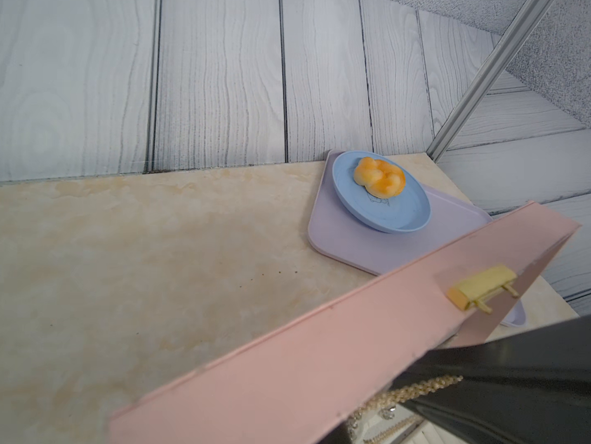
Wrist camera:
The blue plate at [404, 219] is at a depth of 473 millimetres.
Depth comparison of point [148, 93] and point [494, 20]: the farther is point [494, 20].
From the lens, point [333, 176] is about 459 millimetres away.
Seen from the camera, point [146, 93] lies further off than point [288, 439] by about 287 millimetres.
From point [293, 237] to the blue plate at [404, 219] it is 207 millimetres.
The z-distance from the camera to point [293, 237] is 398 millimetres.
